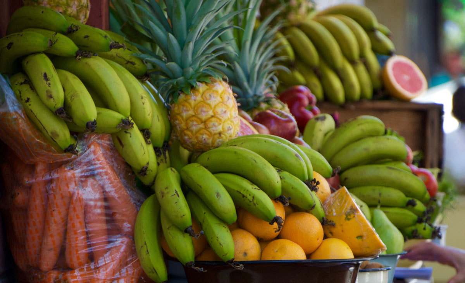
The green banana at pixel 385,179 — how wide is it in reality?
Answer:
Approximately 1.5 inches
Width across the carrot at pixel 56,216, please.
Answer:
Approximately 1.3 inches
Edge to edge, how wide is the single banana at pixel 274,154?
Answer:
Approximately 1.4 inches
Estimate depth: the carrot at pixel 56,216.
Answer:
Approximately 35.3 inches
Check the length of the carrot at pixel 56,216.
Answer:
Approximately 6.1 inches
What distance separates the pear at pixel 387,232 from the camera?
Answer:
Approximately 41.3 inches
